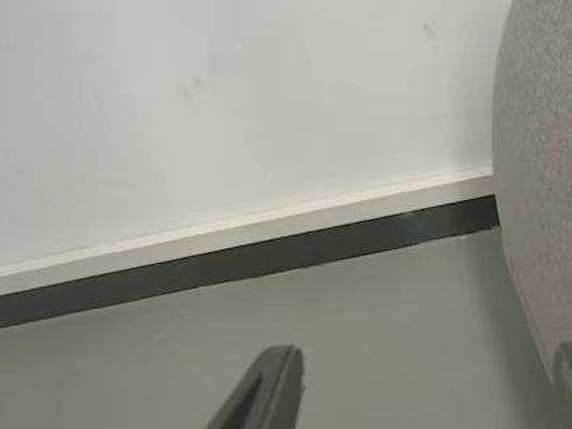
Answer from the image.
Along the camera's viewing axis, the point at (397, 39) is 51.8 centimetres out.
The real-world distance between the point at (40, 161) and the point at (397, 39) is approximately 30.8 centimetres.
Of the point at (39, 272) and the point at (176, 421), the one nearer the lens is the point at (176, 421).
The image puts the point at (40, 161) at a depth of 59.5 centimetres.
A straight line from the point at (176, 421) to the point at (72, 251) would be 19.6 centimetres long.
